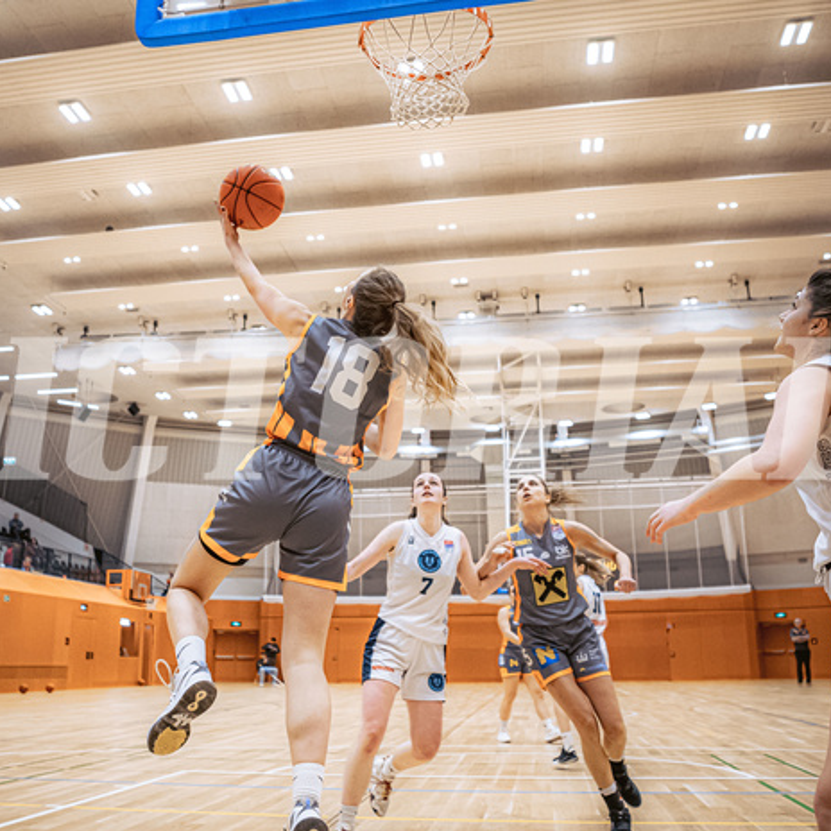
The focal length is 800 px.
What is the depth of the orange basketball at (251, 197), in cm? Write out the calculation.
Edges: (218, 197), (285, 197)
Physical size ~ 26.4 cm
Size in pixels = 285 - 218 = 67 px
Depth = focal length * physical size / size in pixels = 800 * 26.4 / 67 = 315.2 cm
